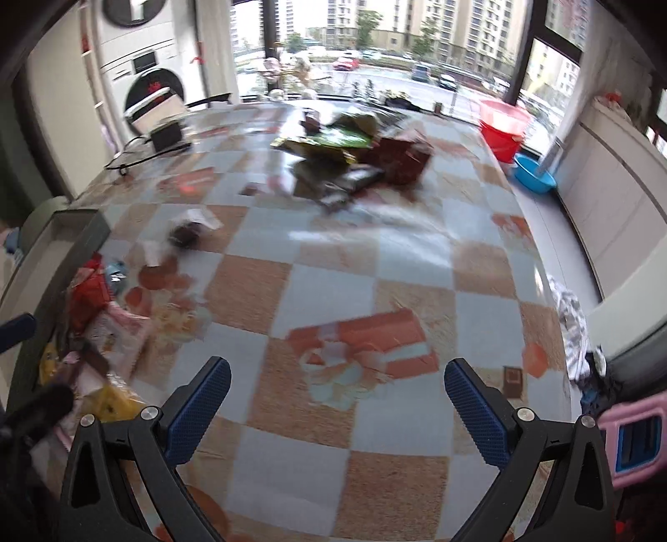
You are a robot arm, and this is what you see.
| farther of the point at <168, 186> and the red basin at pixel <501, 125> | the red basin at pixel <501, 125> |
| depth reading for the blue basin at pixel <529, 175> | 120.3 centimeters |
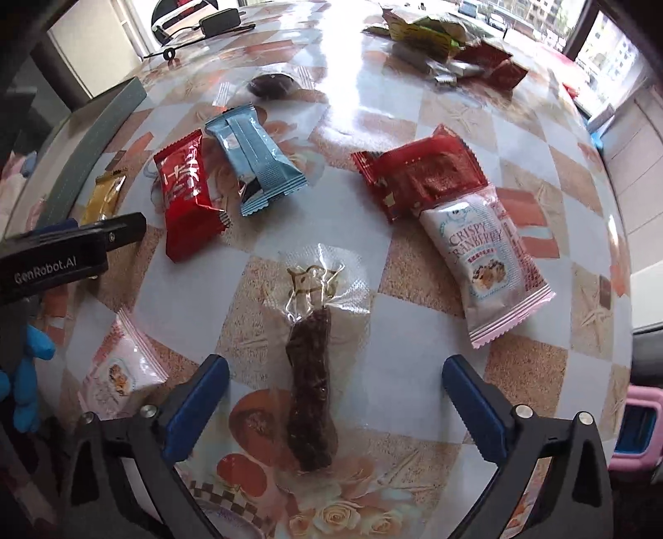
| farther of the pink-white packet at pixel <120, 368> and the point at <539, 247> | the point at <539, 247> |
| depth reading for the point at <451, 200> | 12.1 centimeters |
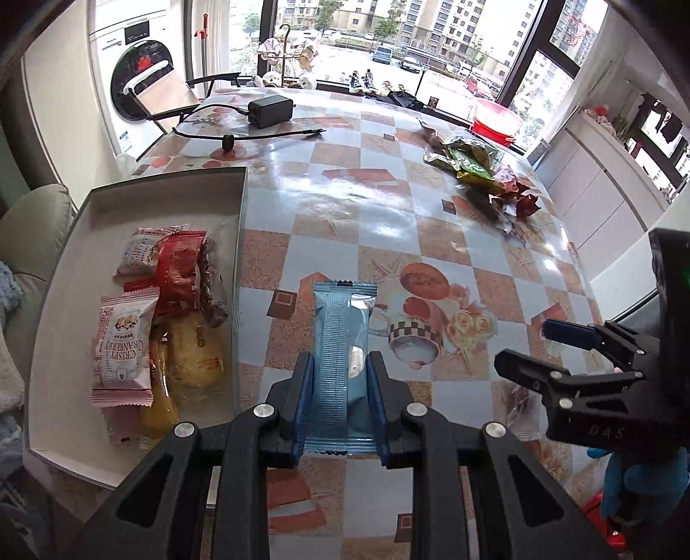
| farther of the blue snack bar at pixel <343, 366> and the checkered table at pixel <388, 232> | the checkered table |
| depth reading for the point at <500, 113> | 117.7 centimeters |
